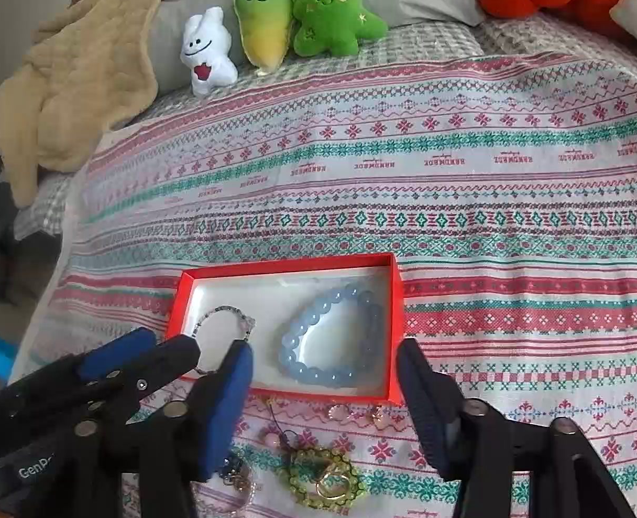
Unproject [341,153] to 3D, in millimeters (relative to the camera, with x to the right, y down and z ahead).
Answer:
(24, -114, 338)

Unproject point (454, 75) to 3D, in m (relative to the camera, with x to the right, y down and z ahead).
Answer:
(0.160, -0.219, 0.315)

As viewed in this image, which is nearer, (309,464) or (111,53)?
(309,464)

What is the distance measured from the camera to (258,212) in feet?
1.090

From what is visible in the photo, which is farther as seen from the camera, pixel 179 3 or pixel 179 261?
pixel 179 3

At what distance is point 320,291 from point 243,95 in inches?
14.20

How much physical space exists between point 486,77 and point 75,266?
667mm

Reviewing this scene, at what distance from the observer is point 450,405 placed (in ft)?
0.251

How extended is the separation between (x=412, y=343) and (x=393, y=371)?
73mm

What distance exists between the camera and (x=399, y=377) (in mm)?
108

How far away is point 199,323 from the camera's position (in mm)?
259

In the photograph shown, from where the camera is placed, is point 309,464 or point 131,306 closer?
point 309,464

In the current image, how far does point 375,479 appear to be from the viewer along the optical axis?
7.16 inches

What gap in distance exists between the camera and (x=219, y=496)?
20.3 centimetres

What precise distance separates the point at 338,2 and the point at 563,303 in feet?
1.768

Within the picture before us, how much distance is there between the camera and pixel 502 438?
2.36 inches

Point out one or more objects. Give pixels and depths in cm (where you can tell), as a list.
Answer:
- pale blue bead bracelet [302, 354]
- red box [394, 314]: 18.9 cm
- beige blanket [78, 78]: 63.9 cm
- thin beaded bracelet [224, 311]
- green-gold bracelet [324, 475]

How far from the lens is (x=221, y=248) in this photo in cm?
32.8
